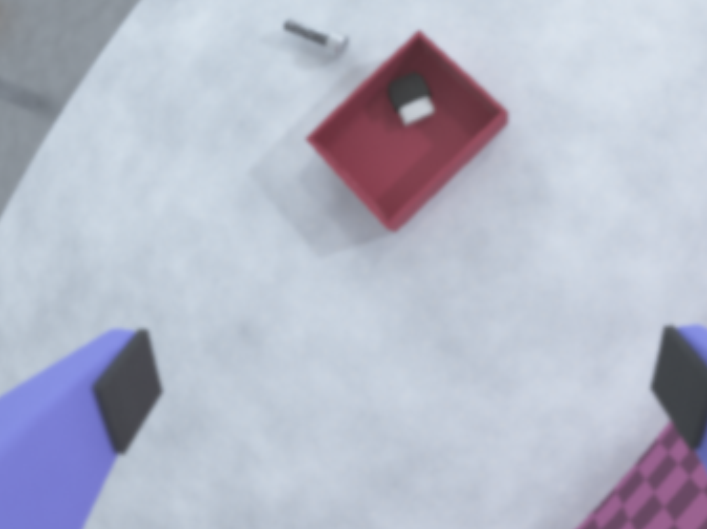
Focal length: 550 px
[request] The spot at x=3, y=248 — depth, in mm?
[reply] 483 mm.
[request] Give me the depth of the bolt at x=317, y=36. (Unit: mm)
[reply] 380 mm.
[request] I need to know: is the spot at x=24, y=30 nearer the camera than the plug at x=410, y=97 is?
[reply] No.
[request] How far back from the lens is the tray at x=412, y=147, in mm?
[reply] 372 mm.
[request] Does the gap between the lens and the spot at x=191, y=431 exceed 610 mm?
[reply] No.
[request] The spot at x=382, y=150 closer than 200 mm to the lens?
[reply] No.
